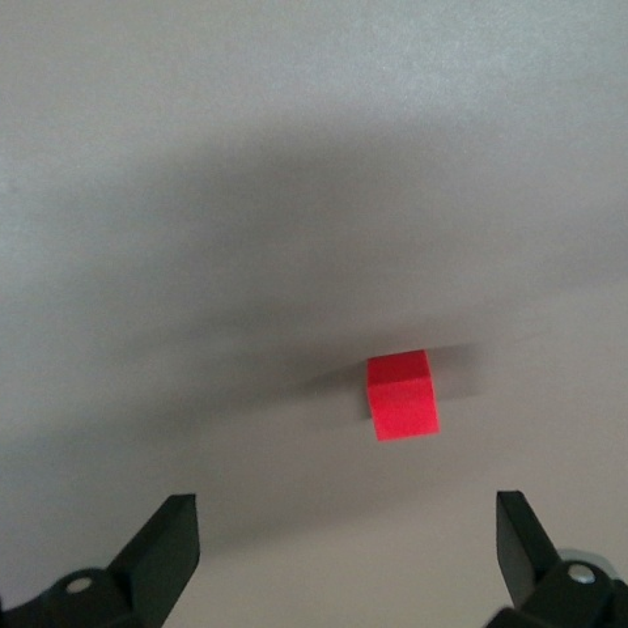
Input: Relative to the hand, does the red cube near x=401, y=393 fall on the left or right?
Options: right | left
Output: right
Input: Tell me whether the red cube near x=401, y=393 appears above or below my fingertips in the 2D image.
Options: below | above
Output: above
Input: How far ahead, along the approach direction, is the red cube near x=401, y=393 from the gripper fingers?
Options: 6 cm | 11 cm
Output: 11 cm
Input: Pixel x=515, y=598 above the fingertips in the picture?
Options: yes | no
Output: no
